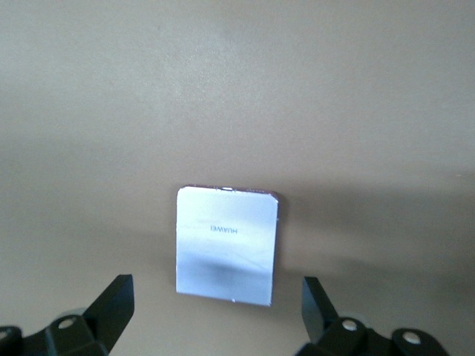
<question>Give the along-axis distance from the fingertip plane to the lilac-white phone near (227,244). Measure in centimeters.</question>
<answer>4.6cm</answer>
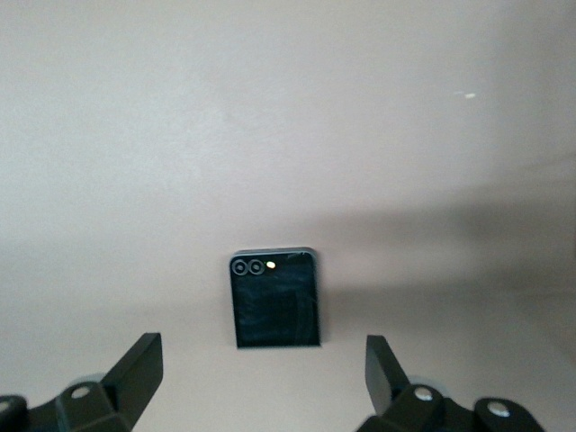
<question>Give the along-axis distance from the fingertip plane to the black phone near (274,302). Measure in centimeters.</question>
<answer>12.3cm</answer>
